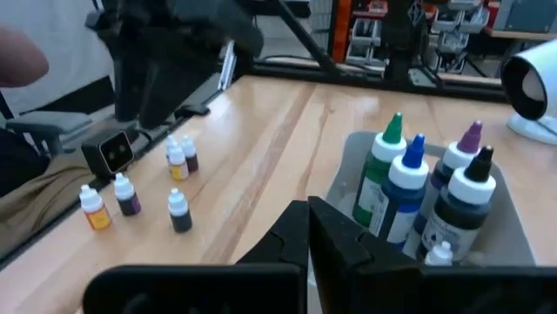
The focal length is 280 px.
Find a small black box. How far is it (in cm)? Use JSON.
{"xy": [107, 151], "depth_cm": 33.4}
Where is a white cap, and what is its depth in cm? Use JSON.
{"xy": [178, 206], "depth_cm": 26.6}
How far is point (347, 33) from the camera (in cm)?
231.9
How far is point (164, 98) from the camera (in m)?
0.216
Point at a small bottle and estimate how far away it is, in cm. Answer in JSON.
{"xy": [97, 215], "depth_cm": 27.5}
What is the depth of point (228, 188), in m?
0.341
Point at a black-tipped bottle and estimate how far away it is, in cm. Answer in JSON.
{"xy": [463, 205], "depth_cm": 20.6}
